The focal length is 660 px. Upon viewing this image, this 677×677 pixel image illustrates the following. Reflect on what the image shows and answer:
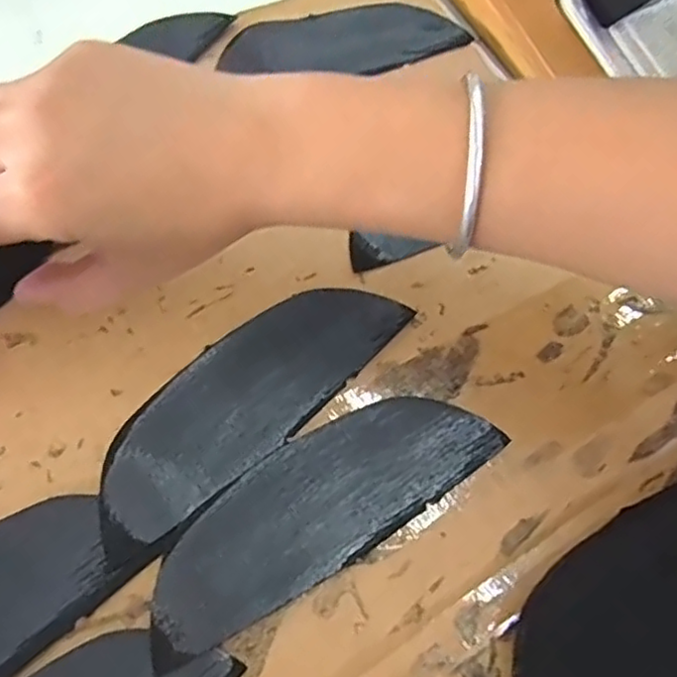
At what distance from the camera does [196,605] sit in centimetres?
22.4

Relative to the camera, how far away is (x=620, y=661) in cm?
22.1

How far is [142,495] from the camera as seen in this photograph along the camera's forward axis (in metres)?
0.24

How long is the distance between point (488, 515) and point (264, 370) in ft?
0.33

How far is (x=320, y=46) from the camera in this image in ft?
1.08

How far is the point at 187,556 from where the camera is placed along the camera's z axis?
0.23 m

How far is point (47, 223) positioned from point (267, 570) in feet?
0.45

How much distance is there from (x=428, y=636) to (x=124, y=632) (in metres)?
0.10

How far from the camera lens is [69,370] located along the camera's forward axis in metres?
0.26

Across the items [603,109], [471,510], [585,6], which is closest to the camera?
[603,109]

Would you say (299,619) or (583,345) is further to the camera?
(583,345)

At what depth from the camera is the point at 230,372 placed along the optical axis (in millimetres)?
260

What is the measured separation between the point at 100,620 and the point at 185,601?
2.8 cm

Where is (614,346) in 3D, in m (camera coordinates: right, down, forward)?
(0.117, 0.003, 0.286)

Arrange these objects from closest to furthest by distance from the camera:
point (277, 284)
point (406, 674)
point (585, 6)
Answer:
point (406, 674) → point (277, 284) → point (585, 6)

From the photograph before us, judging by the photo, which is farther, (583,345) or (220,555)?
(583,345)

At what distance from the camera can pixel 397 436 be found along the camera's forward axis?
256 millimetres

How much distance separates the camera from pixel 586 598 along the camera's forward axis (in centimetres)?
23.4

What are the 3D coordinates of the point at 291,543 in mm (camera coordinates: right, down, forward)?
(-17, 72, 236)

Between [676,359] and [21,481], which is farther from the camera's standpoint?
[676,359]

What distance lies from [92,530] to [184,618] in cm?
4.4

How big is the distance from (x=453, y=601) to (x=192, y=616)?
0.296ft

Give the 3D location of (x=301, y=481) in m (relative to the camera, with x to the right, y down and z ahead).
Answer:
(-0.014, 0.053, 0.246)
